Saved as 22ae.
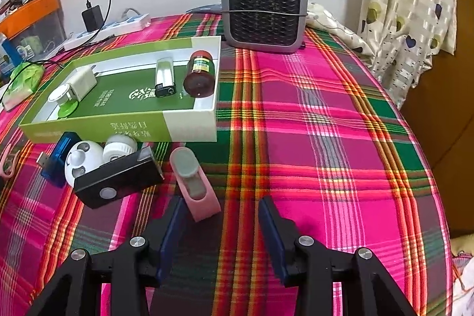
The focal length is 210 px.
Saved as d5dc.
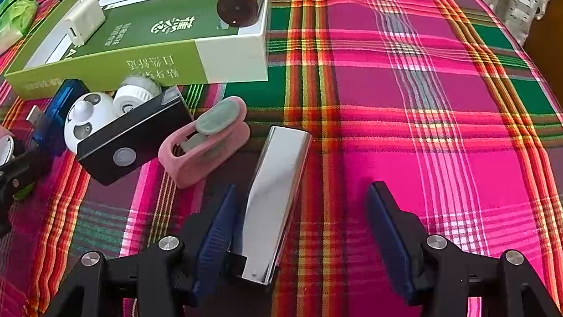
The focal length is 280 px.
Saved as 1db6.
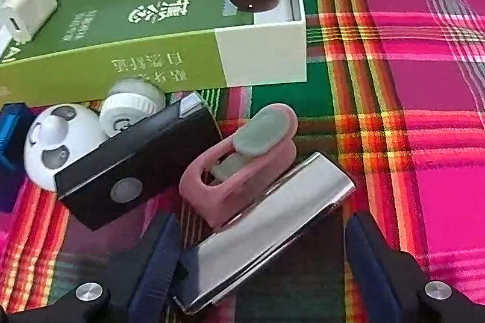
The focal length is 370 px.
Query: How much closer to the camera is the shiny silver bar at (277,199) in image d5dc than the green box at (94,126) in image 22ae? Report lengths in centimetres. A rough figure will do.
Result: 4 centimeters
